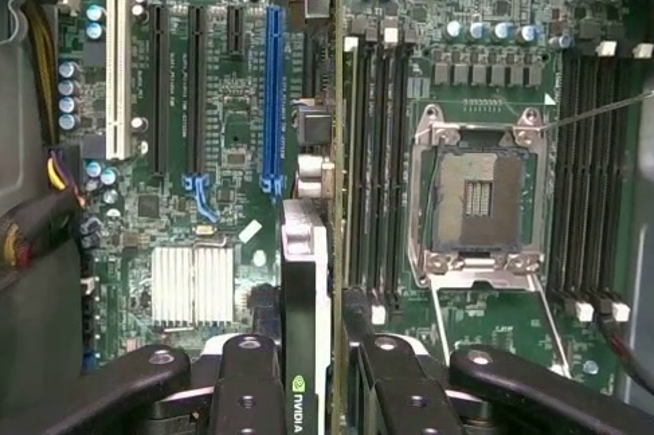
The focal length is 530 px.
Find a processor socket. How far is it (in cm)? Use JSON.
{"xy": [480, 184], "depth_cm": 29.5}
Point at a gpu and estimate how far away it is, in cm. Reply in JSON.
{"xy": [304, 285], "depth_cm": 12.8}
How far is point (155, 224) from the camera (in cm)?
29.0
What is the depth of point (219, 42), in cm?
28.4
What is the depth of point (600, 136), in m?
0.29
